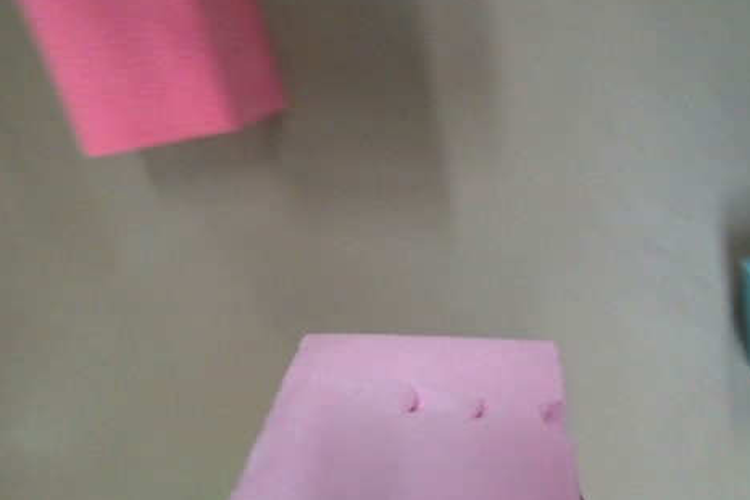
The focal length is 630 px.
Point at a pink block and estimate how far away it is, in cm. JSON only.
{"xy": [157, 52], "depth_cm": 21.1}
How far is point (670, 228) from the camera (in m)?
0.284
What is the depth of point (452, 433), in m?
0.120
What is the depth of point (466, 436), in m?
0.119
